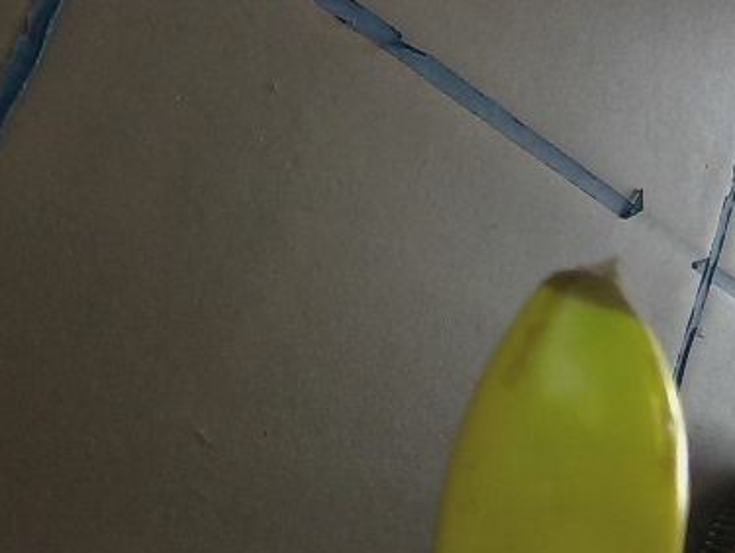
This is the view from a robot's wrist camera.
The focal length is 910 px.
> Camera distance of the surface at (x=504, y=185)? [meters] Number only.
0.405
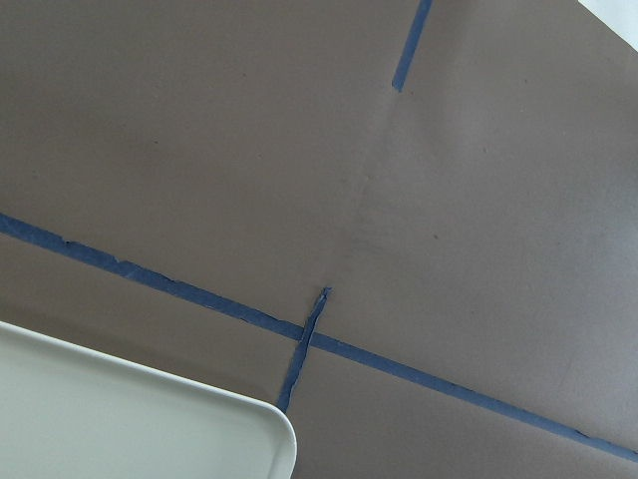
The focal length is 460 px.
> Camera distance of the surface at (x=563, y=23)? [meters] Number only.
0.450
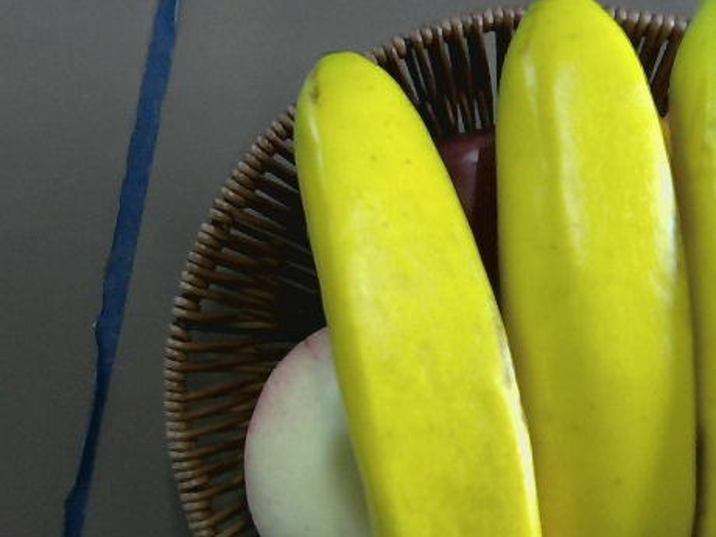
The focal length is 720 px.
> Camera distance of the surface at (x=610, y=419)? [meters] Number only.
0.153
